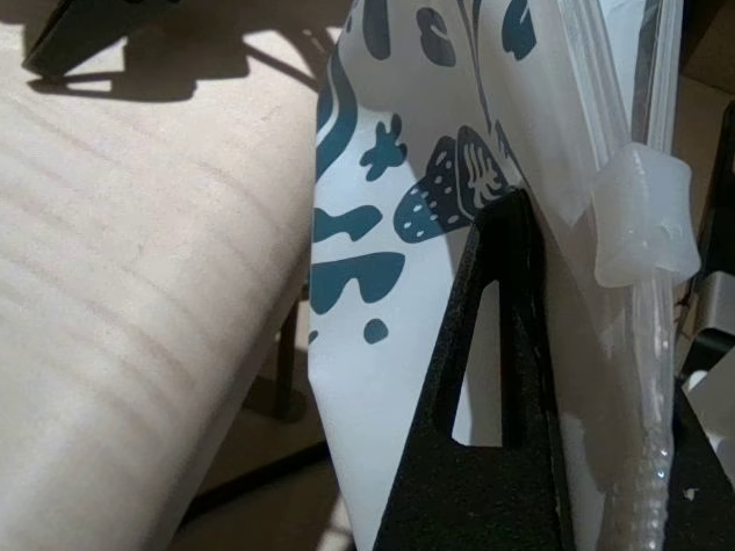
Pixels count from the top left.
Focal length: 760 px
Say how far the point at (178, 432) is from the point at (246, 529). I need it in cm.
77.1 cm
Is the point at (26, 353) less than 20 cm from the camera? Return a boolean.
False
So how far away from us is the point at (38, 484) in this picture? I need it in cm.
23.5 cm
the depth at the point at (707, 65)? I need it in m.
1.416 m
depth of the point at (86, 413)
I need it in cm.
24.7 cm
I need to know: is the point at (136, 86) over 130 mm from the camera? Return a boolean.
True
